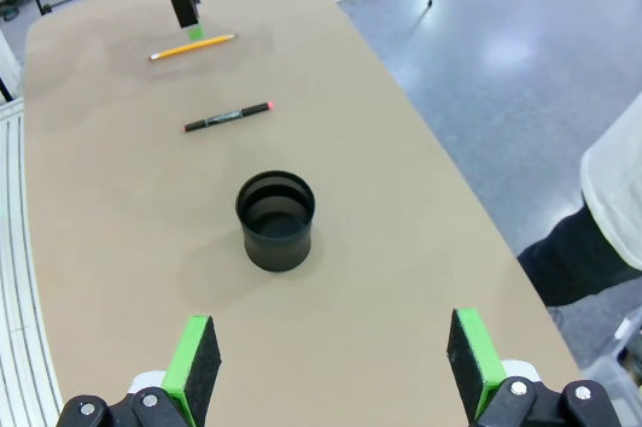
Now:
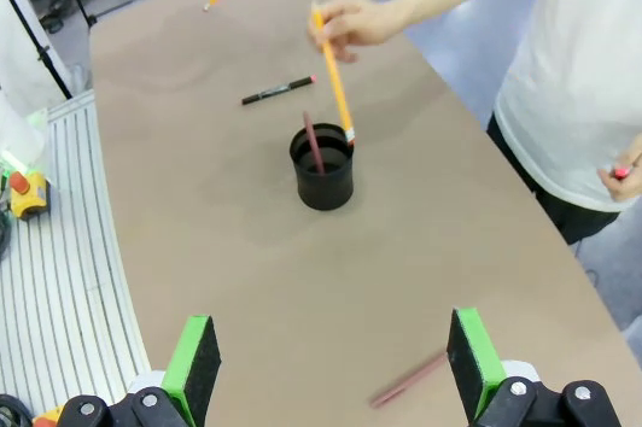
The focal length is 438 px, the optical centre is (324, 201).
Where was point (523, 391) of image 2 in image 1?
on the gripper
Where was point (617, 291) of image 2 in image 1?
[577, 327]
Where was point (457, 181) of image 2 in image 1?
[433, 240]
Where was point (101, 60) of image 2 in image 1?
[36, 65]
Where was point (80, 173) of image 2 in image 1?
[7, 192]
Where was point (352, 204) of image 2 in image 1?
[310, 264]
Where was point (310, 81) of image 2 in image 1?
[267, 108]
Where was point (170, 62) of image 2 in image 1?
[110, 72]
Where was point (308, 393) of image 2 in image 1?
out of view
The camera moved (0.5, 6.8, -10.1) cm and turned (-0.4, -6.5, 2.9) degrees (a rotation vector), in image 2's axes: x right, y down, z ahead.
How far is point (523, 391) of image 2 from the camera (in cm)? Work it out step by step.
Same point in image 1: it moves with the camera, so can't triangulate
Estimated depth ≈ 8.9 cm
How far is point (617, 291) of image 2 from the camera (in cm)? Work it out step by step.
Same point in image 1: (577, 327)
Lens distortion: too large to triangulate
Estimated depth ≈ 142.6 cm
